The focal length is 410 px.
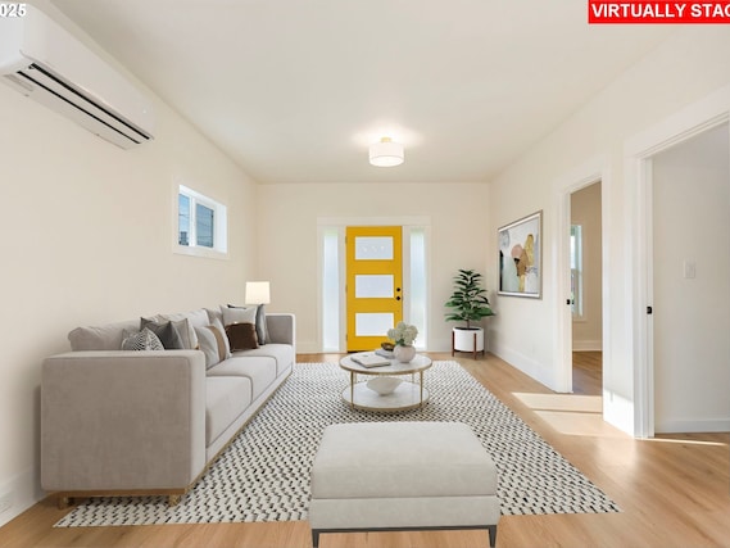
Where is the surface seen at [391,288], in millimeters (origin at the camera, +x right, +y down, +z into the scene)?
(433, 223, 6544)

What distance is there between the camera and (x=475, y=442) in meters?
1.82

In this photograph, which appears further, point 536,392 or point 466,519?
point 536,392

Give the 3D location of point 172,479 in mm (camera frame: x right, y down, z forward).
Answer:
(-949, 1015, 2078)

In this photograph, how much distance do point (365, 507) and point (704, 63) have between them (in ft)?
9.73

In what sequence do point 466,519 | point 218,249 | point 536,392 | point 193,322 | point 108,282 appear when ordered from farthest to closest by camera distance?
1. point 218,249
2. point 536,392
3. point 193,322
4. point 108,282
5. point 466,519

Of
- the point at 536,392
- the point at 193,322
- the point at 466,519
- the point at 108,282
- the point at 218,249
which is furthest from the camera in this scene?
the point at 218,249

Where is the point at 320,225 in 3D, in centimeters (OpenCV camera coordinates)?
(-69, -76, 647)

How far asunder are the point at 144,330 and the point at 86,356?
42 cm

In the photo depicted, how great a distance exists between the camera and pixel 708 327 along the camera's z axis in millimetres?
2922

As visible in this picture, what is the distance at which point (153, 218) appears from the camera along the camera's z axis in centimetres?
343

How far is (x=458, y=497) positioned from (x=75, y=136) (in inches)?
113

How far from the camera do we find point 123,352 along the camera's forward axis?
85.3 inches

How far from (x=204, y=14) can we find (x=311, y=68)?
2.58 ft

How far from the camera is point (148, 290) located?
131 inches

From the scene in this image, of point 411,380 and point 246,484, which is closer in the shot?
point 246,484

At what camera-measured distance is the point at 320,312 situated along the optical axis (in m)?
6.47

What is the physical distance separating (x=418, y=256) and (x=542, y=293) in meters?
2.36

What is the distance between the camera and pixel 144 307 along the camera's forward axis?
3250 millimetres

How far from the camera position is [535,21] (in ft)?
7.90

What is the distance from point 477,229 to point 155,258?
15.3ft

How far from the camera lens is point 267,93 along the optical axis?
3.37m

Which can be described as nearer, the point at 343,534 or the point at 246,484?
the point at 343,534
